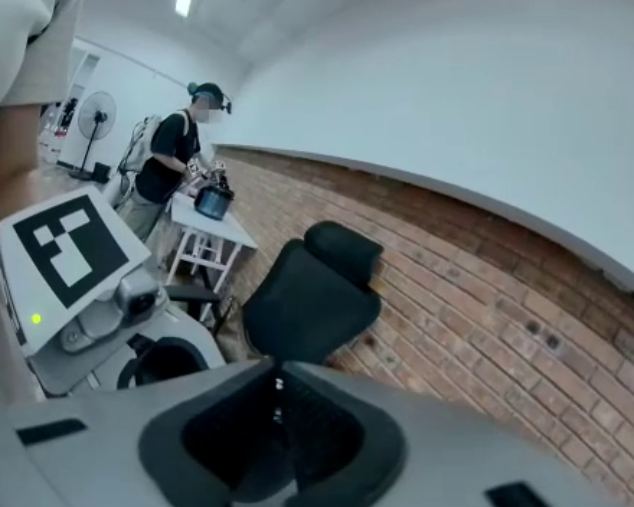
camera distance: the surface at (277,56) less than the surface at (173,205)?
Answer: No
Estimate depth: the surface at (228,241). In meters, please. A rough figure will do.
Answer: I'd estimate 1.3 meters.
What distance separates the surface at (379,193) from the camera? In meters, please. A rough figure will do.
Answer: 0.9 meters from the camera.
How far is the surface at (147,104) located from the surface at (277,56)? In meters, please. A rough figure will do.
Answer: I get 2.3 meters.
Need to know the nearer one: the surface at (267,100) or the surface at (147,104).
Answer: The surface at (267,100), it seems.
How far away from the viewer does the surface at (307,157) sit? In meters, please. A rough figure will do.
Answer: About 1.2 meters from the camera.
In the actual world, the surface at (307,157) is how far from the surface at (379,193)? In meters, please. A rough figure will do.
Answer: I'd say 0.6 meters.
